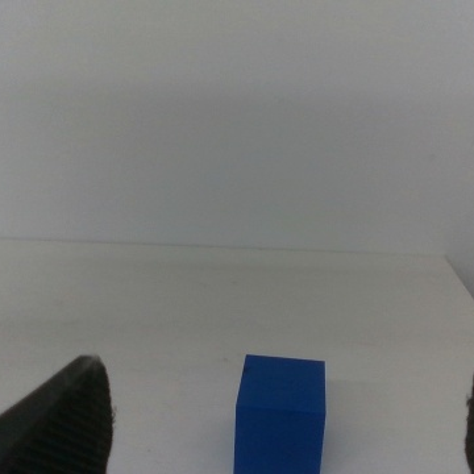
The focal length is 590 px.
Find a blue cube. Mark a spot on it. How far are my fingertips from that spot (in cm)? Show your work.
Where the fingertips would meet: pixel (290, 400), depth ≈ 11.9 cm
Blue cube: pixel (282, 411), depth ≈ 32.4 cm
Ahead = object depth - fingertip depth = 32.4 - 11.9 = 20.5 cm
Right of the fingertips ≈ 0.9 cm
Down from the fingertips ≈ 6.1 cm
Total distance = √(ahead² + right² + down²) = √(20.5² + 0.9² + 6.1²) = 21.4 cm
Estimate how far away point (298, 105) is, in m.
0.606
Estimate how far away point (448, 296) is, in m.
0.578
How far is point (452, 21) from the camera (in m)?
0.574
